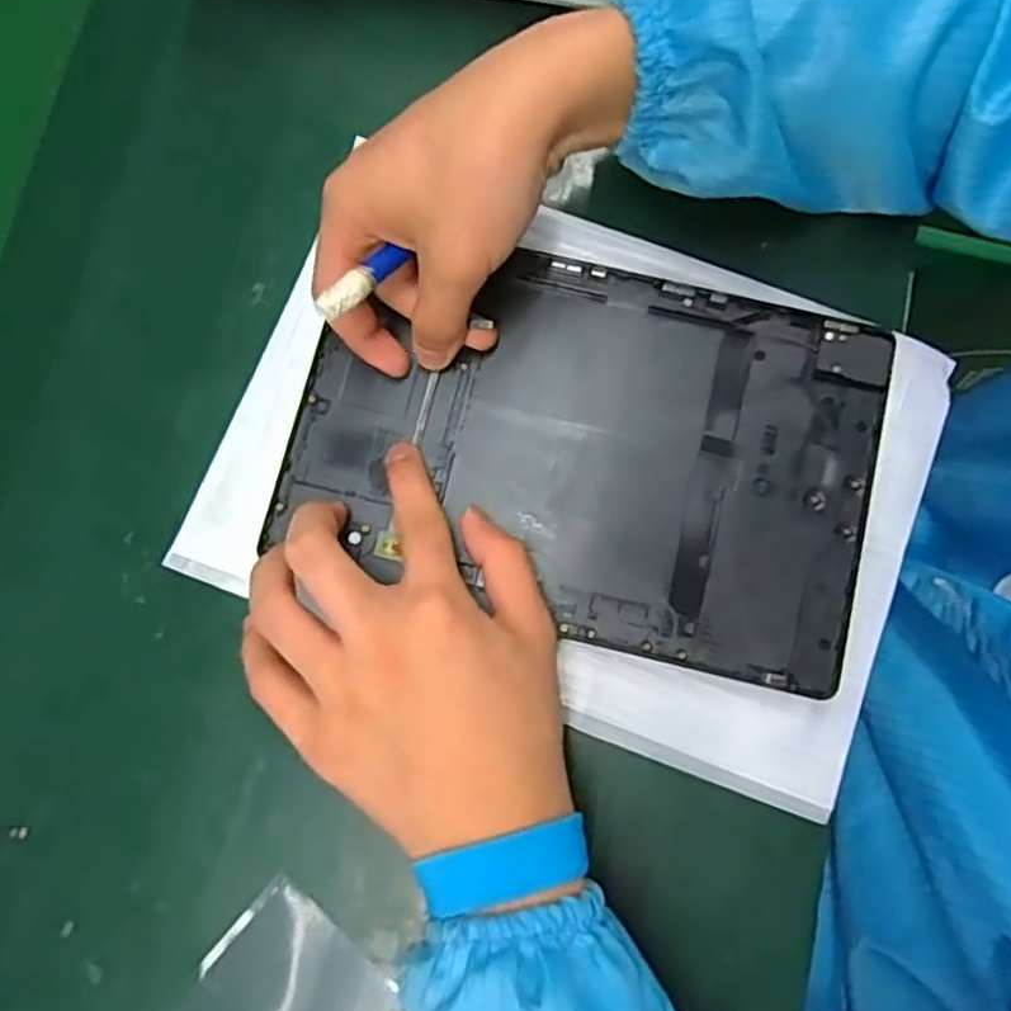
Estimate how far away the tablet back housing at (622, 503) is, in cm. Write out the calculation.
Edge pixels: (304, 383), (867, 520)
Actual size ~ 24.1 cm
Size in the image = sqrt((867 - 304)**2 + (520 - 383)**2) = 579 px
Focal length ~ 800 px
Depth = focal length * actual size / size in the image = 800 * 24.1 / 579 = 33.3 cm
